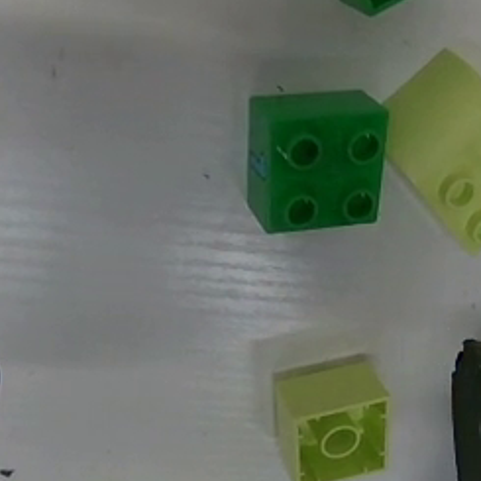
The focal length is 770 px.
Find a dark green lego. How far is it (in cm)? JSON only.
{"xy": [317, 144], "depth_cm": 18.8}
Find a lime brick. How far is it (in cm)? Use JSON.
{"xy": [460, 148], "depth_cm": 20.4}
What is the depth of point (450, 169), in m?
0.206
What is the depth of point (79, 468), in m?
0.248
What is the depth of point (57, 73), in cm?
18.7
